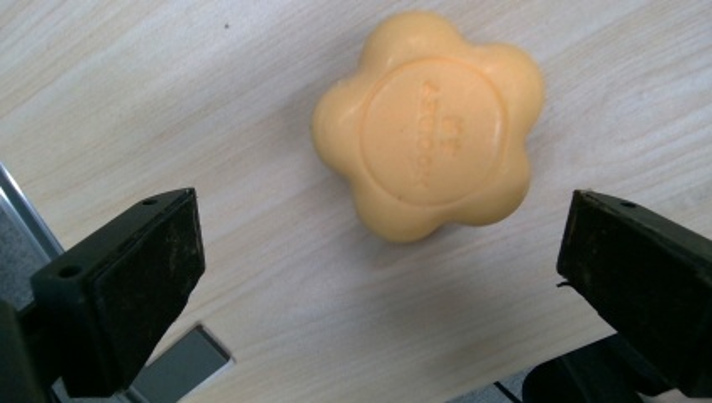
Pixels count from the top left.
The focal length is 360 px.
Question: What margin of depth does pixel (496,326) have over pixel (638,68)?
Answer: 23mm

